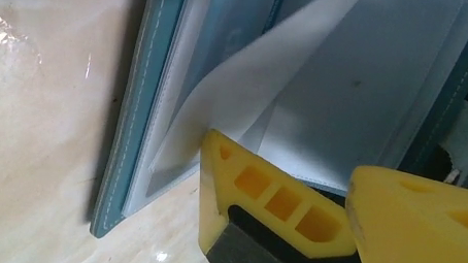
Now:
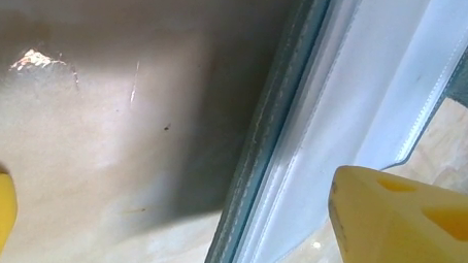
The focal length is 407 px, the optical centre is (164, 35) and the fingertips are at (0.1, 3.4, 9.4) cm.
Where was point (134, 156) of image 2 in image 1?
[88, 128]
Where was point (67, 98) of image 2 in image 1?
[31, 78]
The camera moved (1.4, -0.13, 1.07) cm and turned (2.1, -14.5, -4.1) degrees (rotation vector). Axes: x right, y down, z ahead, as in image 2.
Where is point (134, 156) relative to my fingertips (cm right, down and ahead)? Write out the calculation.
Same point in image 1: (88, 128)
Lens distortion: small
Without the rotation = (88, 128) rotated by (-2.1, 14.5, 4.1) degrees = (185, 140)
Shift in x = 185 - 134 = 51 px
Pixels from centre = 185 - 164 = 21 px
Depth = (focal length * move right - pixels from centre * move ahead) / shift = (407 * 1.4 - 21 * 1.07) / 51 = (569.8 - 22.47) / 51 = 547.33 / 51 = 10.7 cm
Right of the camera = (x - centre x) * depth / focal length = (134 - 164) * 10.7 / 407 = -0.8 cm
Down from the camera = (y - centre y) * depth / focal length = (156 - 35) * 10.7 / 407 = 3.2 cm
From the fingertips = (right, down, depth) - fingertips = (-0.8, 3.2, 10.7) - (0.1, 3.4, 9.4) = (-0.9, -0.2, 1.3) cm
Would the fingertips close on that exact spot? maybe
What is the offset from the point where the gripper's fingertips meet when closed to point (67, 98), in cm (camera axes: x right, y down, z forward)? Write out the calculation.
Same point in image 1: (31, 78)
Lens distortion: small
Without the rotation = (31, 78) rotated by (-2.1, 14.5, 4.1) degrees = (135, 85)
Shift in x = 135 - 67 = 68 px
Pixels from centre = 135 - 164 = -29 px
Depth = (focal length * move right - pixels from centre * move ahead) / shift = (407 * 1.4 - (-29) * 1.07) / 68 = (569.8 - (-31.03)) / 68 = 600.83 / 68 = 8.8 cm
Right of the camera = (x - centre x) * depth / focal length = (67 - 164) * 8.8 / 407 = -2.1 cm
Down from the camera = (y - centre y) * depth / focal length = (98 - 35) * 8.8 / 407 = 1.4 cm
From the fingertips = (right, down, depth) - fingertips = (-2.1, 1.4, 8.8) - (0.1, 3.4, 9.4) = (-2.2, -2.0, -0.6) cm
Would the fingertips close on that exact spot? no
